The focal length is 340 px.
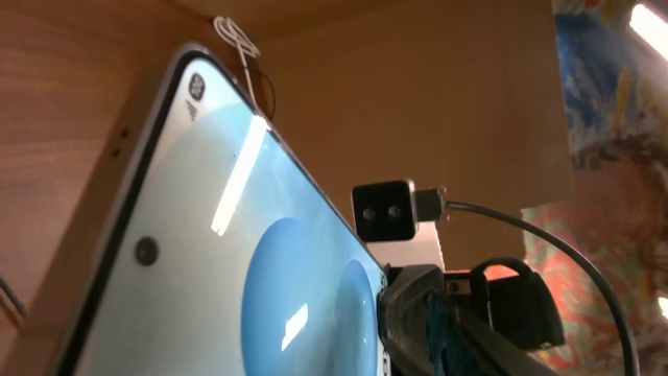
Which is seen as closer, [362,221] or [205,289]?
[205,289]

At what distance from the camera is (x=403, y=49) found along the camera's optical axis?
2.908 ft

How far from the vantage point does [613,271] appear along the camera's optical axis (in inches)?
97.57

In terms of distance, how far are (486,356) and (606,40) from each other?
9.404 feet

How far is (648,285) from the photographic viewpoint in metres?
2.474

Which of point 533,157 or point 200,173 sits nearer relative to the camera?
point 200,173

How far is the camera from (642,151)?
7.475ft

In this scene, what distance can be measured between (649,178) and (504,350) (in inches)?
122.46

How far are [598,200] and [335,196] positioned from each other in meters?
2.332

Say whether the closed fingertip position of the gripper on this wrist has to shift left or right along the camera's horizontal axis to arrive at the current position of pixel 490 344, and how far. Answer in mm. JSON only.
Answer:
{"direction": "right", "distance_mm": 31}

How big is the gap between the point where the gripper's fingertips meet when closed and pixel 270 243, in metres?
0.029

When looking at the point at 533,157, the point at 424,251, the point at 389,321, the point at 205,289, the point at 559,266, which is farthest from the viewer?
the point at 559,266

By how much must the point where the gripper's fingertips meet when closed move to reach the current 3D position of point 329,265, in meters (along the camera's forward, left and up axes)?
(0.011, 0.001, 0.010)

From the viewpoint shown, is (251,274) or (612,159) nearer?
(251,274)

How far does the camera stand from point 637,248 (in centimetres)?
243.0

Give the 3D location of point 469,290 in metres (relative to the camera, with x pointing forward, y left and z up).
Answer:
(0.211, -0.084, -0.064)

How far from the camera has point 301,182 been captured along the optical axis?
9.6cm

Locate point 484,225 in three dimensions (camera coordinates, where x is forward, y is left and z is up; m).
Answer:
(0.967, -0.430, -0.103)

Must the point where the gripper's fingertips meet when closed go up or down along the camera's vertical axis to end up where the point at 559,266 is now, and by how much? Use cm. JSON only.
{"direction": "down", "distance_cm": 47.2}

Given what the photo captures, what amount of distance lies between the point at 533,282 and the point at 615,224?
286.6 cm

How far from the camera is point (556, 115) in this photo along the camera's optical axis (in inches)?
34.38

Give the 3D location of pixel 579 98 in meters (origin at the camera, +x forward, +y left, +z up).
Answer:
(2.247, -1.643, 0.606)

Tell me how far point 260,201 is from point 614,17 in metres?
2.900

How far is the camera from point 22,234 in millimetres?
309

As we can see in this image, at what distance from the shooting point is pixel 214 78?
0.067 metres

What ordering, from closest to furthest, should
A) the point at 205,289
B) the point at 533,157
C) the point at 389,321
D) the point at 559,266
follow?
the point at 205,289
the point at 389,321
the point at 533,157
the point at 559,266

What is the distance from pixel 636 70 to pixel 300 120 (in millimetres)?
2430
